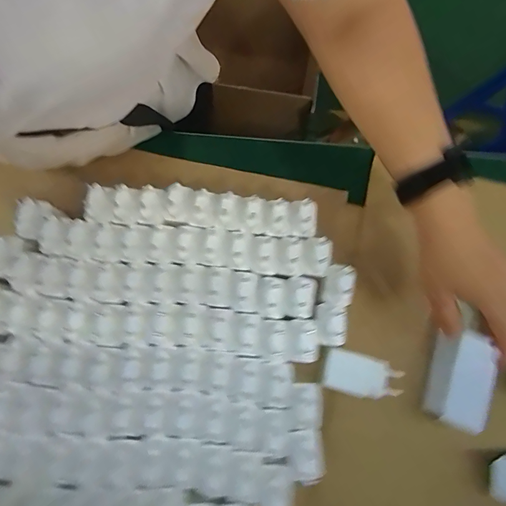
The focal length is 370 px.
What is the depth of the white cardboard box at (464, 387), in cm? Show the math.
Endpoints: (473, 329), (452, 427)
Actual size: about 10.3 cm
Size in the image = sqrt((473 - 452)^2 + (427 - 329)^2) = 100 px
Depth = focal length * actual size / size in the image = 370 * 10.3 / 100 = 38.1 cm
